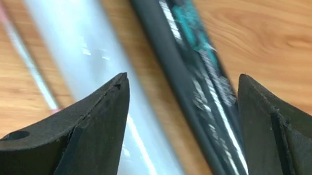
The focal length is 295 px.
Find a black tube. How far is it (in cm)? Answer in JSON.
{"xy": [179, 15], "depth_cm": 29.4}
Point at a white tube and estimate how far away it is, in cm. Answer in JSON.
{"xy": [62, 15], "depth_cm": 26.1}
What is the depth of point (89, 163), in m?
0.086
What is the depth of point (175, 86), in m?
0.308
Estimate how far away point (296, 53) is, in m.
0.422
